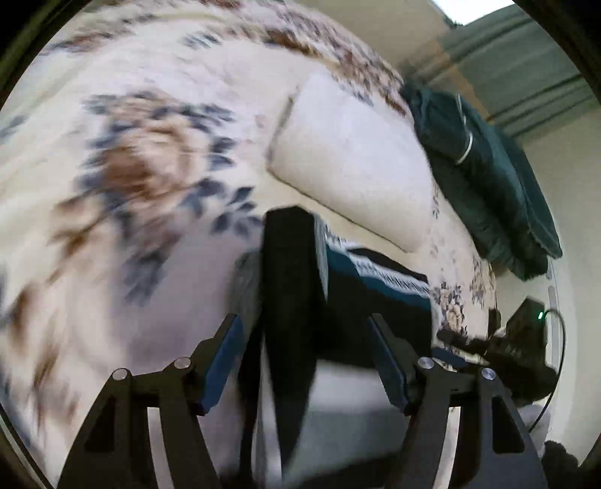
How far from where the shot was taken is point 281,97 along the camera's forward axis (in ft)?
1.002

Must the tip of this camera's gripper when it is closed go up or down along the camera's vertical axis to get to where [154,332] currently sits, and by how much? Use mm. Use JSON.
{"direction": "down", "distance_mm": 25}

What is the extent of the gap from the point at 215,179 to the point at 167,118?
0.107m

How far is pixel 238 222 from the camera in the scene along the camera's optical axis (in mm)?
217

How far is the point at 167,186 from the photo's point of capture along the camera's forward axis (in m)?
0.183

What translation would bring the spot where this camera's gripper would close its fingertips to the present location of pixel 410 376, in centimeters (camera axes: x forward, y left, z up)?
(-6.3, -4.0, -0.8)

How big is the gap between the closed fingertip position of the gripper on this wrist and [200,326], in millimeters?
95

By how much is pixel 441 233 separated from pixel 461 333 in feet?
0.860

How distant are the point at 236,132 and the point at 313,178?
0.113 meters

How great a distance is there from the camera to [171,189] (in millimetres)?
185

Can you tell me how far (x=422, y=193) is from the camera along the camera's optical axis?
1.076 feet

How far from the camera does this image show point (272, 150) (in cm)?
26.3

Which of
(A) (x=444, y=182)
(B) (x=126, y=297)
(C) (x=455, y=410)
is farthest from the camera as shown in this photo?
(A) (x=444, y=182)

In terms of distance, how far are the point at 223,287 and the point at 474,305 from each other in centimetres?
72.2

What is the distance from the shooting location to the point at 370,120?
1.086 ft

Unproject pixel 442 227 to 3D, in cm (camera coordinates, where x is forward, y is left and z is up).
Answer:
(51.2, -36.9, 7.6)

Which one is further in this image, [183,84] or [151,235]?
[183,84]

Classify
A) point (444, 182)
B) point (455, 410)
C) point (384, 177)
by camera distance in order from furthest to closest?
1. point (444, 182)
2. point (455, 410)
3. point (384, 177)

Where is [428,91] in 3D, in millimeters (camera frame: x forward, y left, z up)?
(564, -455, 592)

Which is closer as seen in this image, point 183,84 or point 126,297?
point 126,297

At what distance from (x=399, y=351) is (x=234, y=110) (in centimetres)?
31.5

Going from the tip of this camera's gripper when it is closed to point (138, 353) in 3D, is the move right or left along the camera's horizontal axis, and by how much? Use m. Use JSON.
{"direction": "left", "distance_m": 0.127}

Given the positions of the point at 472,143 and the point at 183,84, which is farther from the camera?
the point at 472,143

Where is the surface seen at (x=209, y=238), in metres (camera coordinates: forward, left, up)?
(0.196, 0.083, 0.016)

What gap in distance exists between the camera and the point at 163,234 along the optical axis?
0.566ft

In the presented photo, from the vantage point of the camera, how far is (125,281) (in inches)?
5.67
